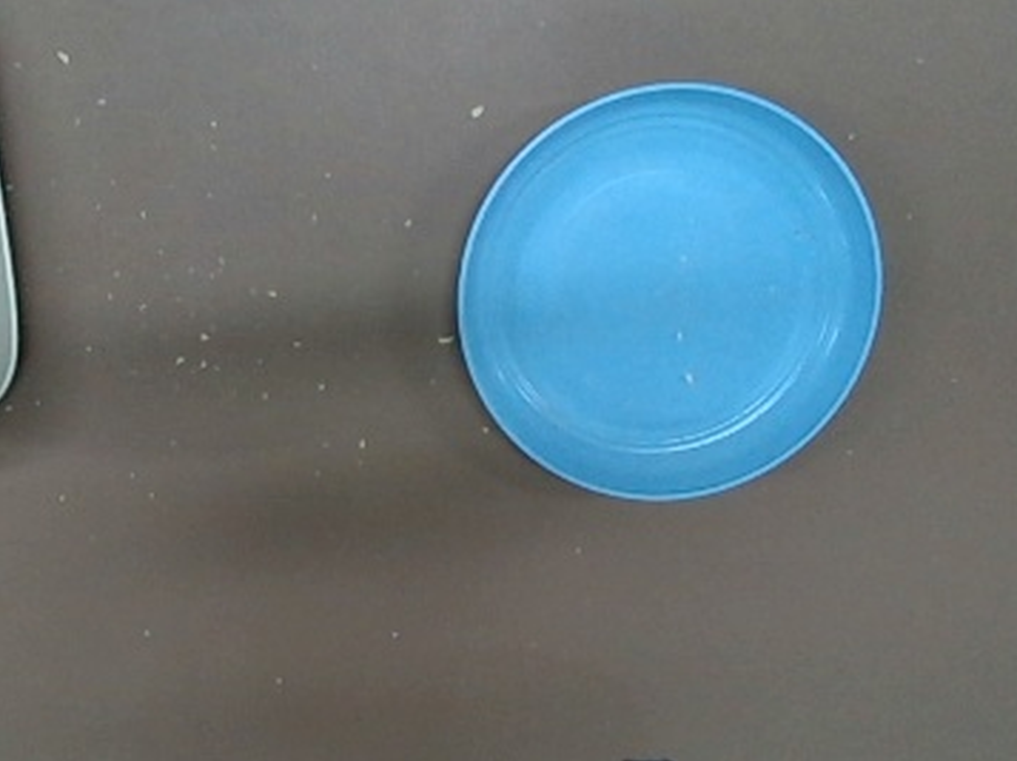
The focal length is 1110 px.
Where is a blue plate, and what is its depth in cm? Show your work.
Position in the image: (673, 269)
Edge pixels: (460, 292), (881, 292)
Apparent size = 881 - 460 = 421 px
Actual size ≈ 19.8 cm
Distance = focal length × actual size / apparent size = 1110 × 19.8 / 421 = 52.2 cm
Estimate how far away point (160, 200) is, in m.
0.535
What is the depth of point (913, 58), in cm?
51.2
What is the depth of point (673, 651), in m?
0.589
